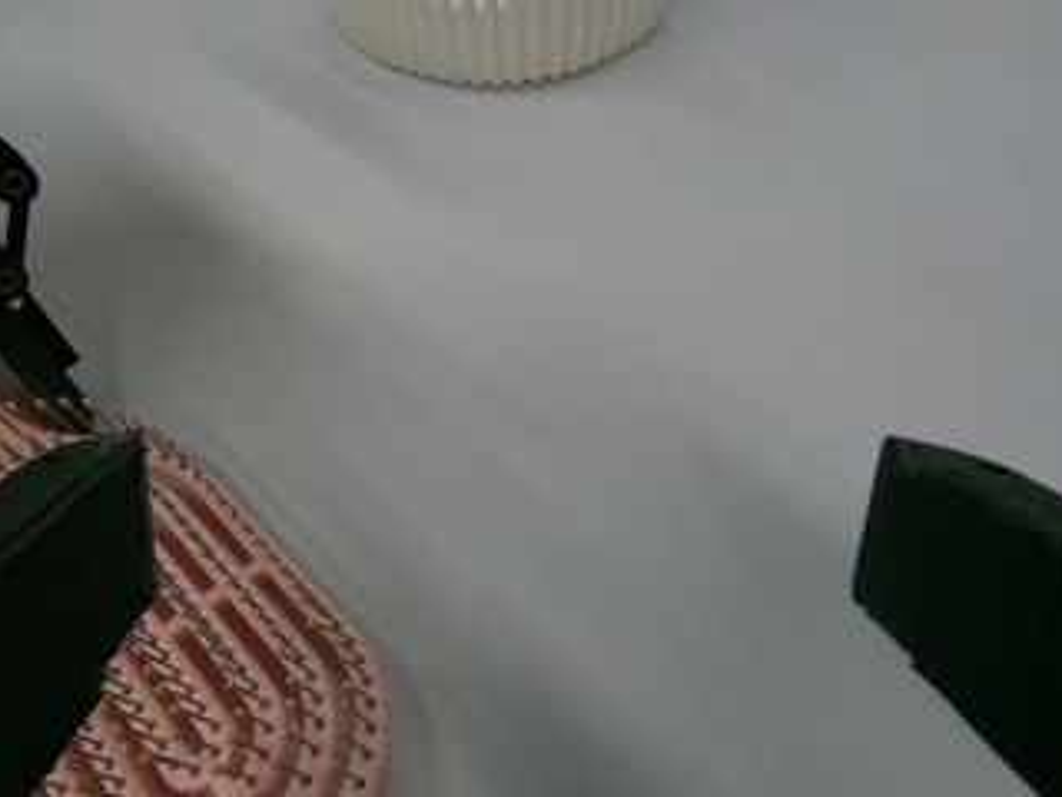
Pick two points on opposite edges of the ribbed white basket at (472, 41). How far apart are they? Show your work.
Actual size: about 10.6 cm
Edges: (353, 43), (635, 43)
Size in the image = 635 - 353 = 282 px
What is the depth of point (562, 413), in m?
0.180
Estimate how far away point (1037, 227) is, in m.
0.196
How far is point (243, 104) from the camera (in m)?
0.277
